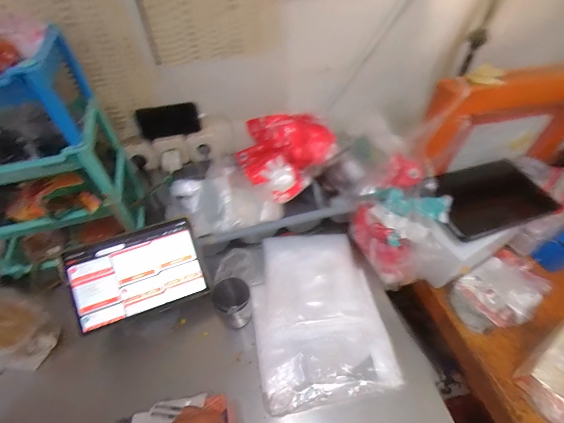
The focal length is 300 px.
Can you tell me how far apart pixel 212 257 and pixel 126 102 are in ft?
1.458

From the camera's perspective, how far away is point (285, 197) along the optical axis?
30.45 inches

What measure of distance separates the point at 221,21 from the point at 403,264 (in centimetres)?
67.3

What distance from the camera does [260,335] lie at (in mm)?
618

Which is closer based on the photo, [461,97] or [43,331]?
[461,97]

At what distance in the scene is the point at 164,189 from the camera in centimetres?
79.9

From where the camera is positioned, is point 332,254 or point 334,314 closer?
point 334,314

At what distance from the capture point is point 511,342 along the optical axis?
64.6 cm

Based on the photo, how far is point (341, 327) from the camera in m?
0.629

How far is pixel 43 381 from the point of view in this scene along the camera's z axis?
583 mm

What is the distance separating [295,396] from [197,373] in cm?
20.1

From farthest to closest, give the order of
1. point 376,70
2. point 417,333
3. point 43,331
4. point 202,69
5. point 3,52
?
point 417,333 → point 376,70 → point 202,69 → point 43,331 → point 3,52

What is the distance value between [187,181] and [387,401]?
651 mm

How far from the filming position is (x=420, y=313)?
1190 mm

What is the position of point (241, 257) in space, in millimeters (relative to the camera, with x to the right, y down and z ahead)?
(-93, 108, 706)

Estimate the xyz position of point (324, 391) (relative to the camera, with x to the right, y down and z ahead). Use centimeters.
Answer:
(7.6, 32.4, 54.9)

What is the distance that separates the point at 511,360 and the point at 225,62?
0.907 m

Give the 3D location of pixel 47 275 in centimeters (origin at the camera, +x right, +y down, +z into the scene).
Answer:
(-56.6, 15.4, 73.3)

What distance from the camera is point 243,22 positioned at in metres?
0.718

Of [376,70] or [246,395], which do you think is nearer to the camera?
[246,395]

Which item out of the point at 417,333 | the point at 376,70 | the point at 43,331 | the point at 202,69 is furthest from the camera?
the point at 417,333

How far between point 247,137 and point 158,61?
0.282 metres

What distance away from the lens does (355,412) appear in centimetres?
54.6
